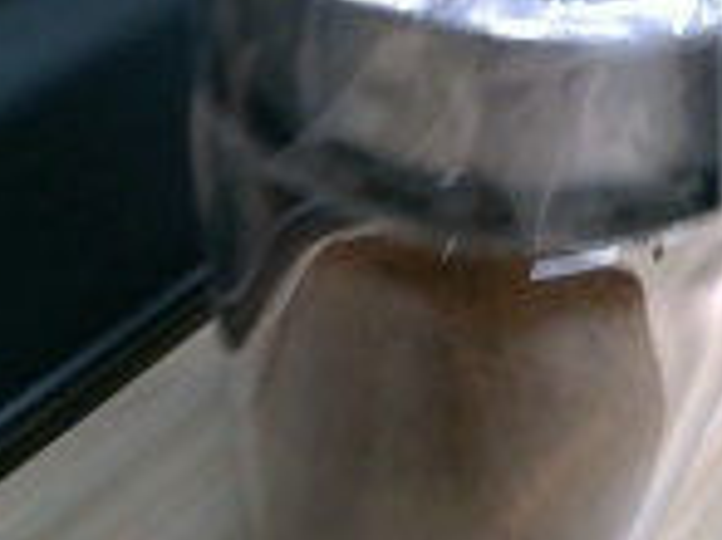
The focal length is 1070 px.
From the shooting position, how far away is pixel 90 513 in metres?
0.186

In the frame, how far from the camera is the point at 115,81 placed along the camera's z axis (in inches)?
9.48

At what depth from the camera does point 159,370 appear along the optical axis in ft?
0.673

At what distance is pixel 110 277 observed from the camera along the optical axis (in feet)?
0.677

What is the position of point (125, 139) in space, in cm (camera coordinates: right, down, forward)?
(-5.2, -2.9, 22.9)

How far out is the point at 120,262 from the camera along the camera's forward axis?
0.685ft

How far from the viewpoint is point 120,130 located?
23.1 centimetres

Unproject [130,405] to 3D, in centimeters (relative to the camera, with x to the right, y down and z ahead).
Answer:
(-4.3, 2.5, 20.0)

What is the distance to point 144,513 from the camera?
7.36 inches

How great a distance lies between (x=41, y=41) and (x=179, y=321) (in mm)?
86

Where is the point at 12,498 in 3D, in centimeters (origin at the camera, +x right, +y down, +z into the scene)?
(-6.1, 3.9, 18.6)

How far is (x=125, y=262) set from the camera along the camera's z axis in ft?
0.685

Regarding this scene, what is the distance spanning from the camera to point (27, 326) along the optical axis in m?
0.198
